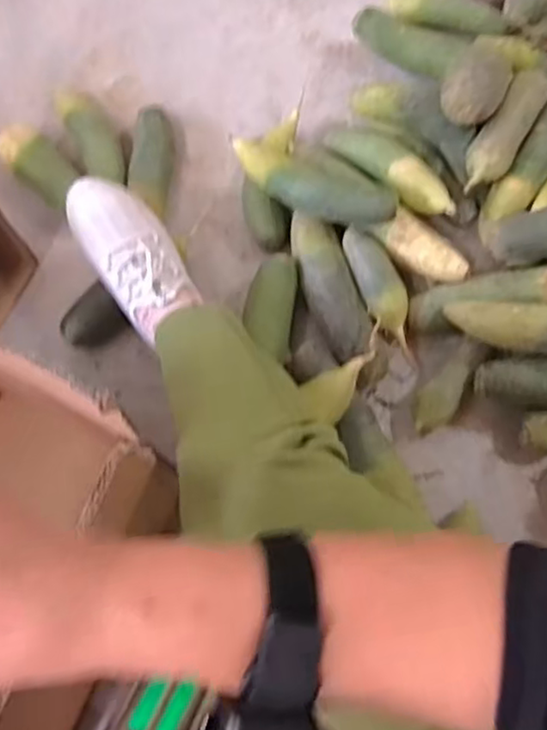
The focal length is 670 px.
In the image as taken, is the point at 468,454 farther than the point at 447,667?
Yes

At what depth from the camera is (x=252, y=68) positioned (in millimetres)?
934

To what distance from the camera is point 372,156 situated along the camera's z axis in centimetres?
81.7

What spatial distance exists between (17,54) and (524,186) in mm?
762

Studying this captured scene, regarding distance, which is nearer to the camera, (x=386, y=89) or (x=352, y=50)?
(x=386, y=89)

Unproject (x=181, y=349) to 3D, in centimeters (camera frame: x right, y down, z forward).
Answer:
(-8.5, -1.7, 63.8)

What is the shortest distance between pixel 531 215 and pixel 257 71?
0.450 m

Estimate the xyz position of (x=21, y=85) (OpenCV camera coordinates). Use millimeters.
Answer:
(-368, -408, 948)

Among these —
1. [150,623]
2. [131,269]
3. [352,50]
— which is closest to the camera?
[150,623]

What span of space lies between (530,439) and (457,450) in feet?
0.274

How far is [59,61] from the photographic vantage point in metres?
0.958

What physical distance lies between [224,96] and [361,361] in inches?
18.37

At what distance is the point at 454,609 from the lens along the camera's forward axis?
0.262 metres

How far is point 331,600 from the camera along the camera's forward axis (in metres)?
0.264

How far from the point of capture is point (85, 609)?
0.808ft

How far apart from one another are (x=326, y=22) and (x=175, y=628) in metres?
0.984

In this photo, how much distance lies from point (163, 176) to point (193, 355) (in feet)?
1.133

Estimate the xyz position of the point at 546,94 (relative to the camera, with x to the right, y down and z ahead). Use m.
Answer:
(0.354, -0.349, 0.815)

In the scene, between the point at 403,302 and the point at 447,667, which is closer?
the point at 447,667

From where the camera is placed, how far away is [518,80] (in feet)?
2.701

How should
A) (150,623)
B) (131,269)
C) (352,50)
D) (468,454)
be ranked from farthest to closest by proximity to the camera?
(352,50), (468,454), (131,269), (150,623)

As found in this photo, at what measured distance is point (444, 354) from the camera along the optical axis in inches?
31.89

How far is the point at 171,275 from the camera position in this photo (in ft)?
2.371
